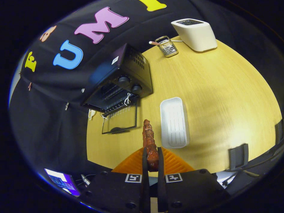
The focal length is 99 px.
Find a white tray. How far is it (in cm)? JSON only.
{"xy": [174, 123], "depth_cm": 28.6}
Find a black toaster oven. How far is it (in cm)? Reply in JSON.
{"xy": [120, 79], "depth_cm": 28.5}
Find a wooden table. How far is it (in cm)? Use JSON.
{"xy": [221, 95], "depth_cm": 25.2}
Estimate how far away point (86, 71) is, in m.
0.705
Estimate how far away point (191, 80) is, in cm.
33.3
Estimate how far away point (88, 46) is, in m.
0.501
